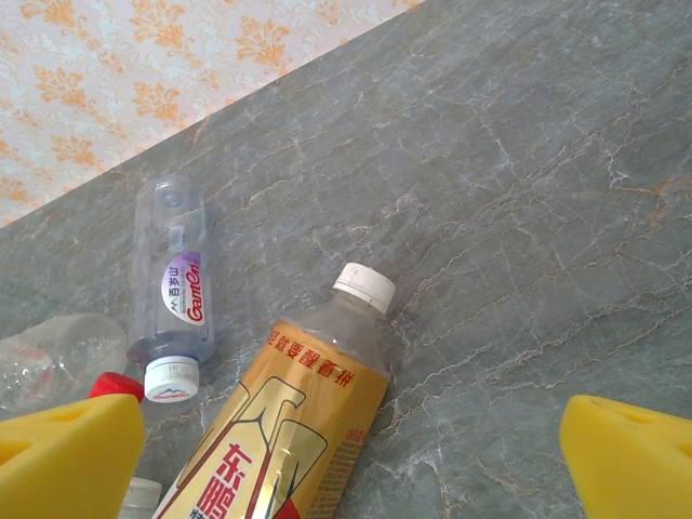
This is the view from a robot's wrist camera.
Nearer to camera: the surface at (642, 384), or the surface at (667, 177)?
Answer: the surface at (642, 384)
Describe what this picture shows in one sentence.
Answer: Several plastic bottles, including one with a gold label and a clear one with a white and purple label, lie on a grey marble-patterned surface beside an orange floral pattern, with two yellow gripper fingers at the bottom edges.
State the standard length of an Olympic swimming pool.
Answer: 50 metres
